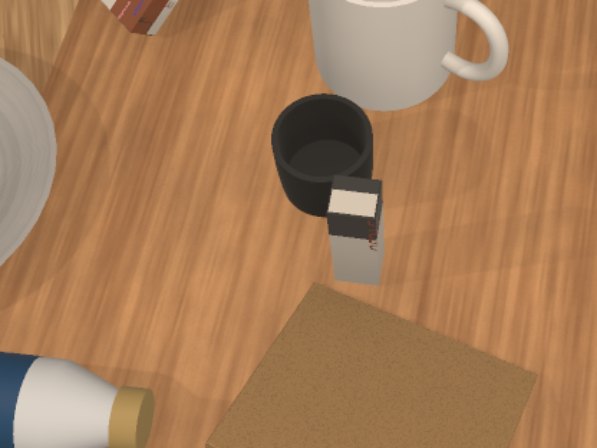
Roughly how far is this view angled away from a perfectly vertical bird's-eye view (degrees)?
26
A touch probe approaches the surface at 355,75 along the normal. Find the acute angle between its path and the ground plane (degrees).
0
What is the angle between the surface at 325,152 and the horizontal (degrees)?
0
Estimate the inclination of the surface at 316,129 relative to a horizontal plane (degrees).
87
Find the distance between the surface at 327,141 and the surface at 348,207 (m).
0.114
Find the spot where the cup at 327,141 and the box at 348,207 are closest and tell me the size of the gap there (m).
0.016
